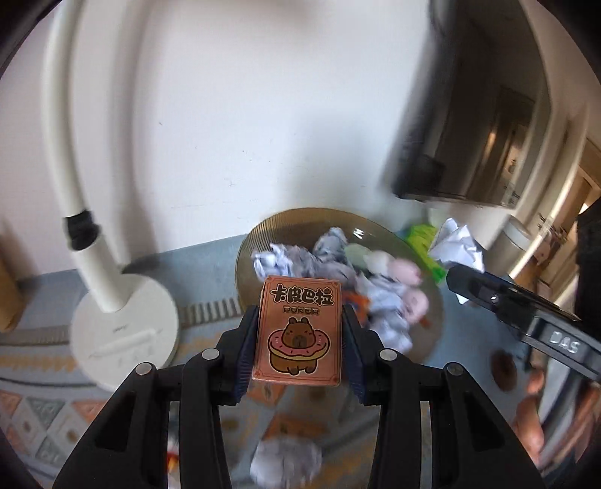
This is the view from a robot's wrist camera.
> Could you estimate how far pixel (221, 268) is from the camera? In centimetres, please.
30.5 cm
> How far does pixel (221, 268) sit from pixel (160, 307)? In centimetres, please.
10.3 cm
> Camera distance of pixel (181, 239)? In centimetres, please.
28.2 cm
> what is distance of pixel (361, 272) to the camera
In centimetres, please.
28.0 cm
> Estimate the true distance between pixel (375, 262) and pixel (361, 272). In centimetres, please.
2.2 cm
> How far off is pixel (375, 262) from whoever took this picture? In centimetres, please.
27.0 cm
